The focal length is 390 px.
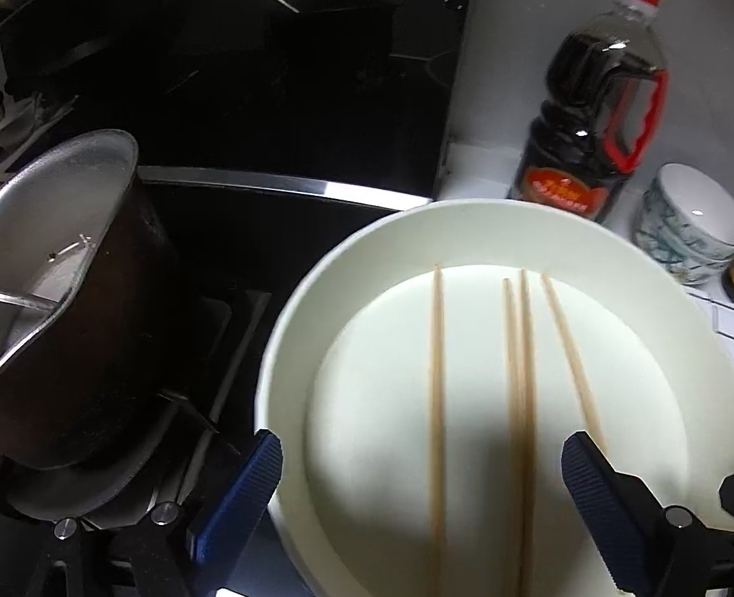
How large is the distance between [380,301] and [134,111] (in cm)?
37.4

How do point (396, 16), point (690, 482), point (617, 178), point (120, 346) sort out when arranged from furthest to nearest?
1. point (617, 178)
2. point (396, 16)
3. point (690, 482)
4. point (120, 346)

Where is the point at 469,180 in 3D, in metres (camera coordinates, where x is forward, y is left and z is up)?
(0.405, -0.109, 0.131)

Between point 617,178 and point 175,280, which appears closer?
point 175,280

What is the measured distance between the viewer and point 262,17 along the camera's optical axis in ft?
0.85

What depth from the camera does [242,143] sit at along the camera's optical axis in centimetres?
37.0

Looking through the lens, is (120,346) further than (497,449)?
No

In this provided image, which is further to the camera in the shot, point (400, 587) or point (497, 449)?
point (497, 449)

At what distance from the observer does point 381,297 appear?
0.27 metres

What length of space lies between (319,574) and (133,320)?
0.449ft

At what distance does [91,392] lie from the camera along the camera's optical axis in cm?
14.1

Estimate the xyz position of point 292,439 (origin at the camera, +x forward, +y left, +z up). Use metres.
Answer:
(0.195, 0.041, -0.073)

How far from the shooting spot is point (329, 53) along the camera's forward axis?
10.85 inches

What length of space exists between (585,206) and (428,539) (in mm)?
277

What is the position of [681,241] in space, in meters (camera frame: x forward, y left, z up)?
(0.268, -0.281, 0.059)

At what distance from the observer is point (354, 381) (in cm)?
23.2

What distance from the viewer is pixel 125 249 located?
0.490 ft

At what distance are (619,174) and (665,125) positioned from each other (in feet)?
0.42

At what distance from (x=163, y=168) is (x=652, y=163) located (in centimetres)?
56.7

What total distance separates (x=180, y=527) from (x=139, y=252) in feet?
0.45

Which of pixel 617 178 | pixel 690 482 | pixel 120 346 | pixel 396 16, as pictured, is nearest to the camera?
pixel 120 346

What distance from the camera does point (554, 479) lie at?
0.19 metres

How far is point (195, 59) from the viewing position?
30.0 centimetres
